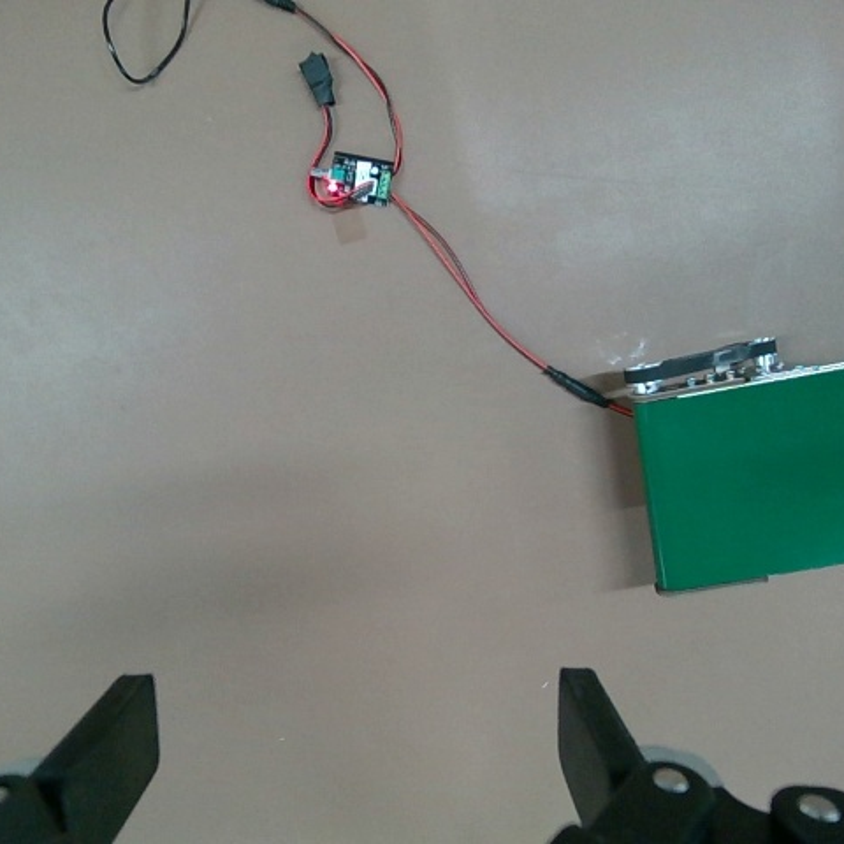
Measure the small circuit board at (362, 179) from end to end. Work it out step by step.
Actual size ≈ 5.3 cm
Endpoints: (323, 172), (388, 184)
Size in pixels = √((388 − 323)² + (184 − 172)²) = 66 px
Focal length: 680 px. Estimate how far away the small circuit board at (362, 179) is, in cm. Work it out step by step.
Depth = focal length × actual size ÷ size in pixels = 680 × 5.3 ÷ 66 = 54.6 cm
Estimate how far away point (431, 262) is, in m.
0.559
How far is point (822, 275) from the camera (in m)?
0.543
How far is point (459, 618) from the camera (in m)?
0.607
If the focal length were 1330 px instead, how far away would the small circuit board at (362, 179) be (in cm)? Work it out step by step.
Depth = focal length × actual size ÷ size in pixels = 1330 × 5.3 ÷ 66 = 106.8 cm
